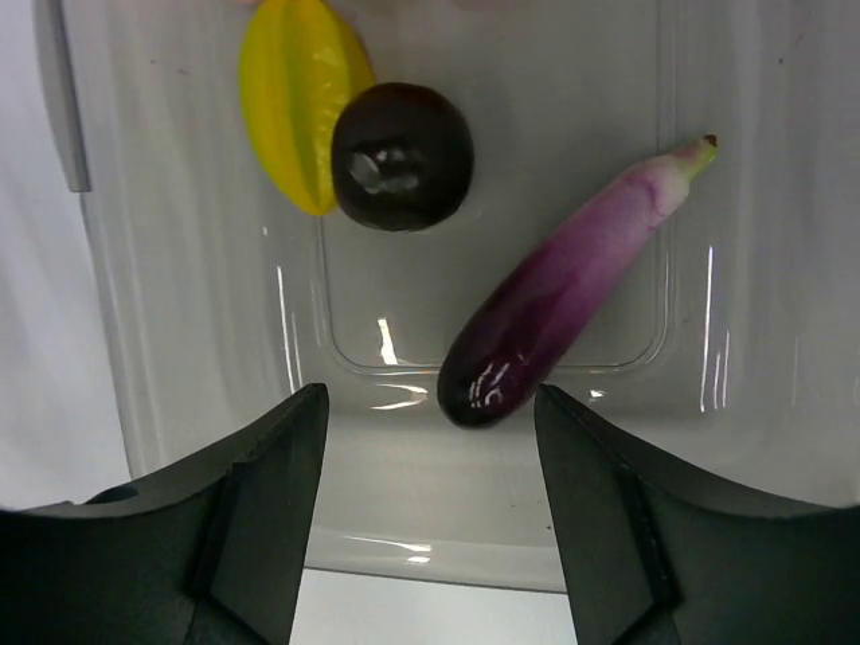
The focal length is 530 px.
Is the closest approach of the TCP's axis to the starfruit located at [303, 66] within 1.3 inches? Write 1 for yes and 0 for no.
0
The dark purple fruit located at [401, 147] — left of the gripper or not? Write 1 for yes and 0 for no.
1
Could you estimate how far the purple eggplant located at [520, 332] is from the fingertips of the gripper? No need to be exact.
Approximately 4 inches
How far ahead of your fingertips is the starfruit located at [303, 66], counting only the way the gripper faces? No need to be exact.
Approximately 6 inches
